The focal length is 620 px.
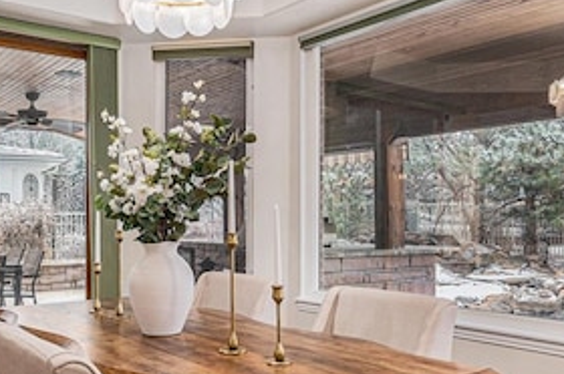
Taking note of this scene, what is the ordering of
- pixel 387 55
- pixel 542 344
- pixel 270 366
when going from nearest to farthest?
1. pixel 270 366
2. pixel 542 344
3. pixel 387 55

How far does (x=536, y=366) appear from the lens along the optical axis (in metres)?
2.79

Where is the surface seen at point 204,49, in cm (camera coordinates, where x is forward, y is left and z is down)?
(429, 53, -94)

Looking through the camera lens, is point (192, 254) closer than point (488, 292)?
No

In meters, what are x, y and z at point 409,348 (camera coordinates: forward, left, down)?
(2.12, -0.44, 0.56)

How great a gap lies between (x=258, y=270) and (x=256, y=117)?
1034mm

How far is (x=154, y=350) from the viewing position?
1.91m

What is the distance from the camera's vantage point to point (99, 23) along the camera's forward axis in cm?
392

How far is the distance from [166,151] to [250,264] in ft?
7.38

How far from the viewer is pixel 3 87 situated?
397cm

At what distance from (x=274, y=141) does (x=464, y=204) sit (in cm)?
140

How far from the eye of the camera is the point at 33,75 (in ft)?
13.6

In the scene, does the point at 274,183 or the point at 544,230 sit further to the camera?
the point at 274,183

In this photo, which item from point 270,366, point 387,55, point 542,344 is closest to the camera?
point 270,366

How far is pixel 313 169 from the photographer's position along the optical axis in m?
4.17

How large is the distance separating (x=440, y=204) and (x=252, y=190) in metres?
1.34

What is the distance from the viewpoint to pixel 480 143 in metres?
3.24

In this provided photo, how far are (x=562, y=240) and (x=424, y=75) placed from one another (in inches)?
49.5

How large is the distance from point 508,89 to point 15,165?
9.75 ft

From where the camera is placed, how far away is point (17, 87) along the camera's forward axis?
4056 millimetres

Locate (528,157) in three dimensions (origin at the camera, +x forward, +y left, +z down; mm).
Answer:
(3002, -1172, -133)

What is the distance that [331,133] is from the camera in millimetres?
4116

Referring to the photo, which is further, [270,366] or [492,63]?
[492,63]
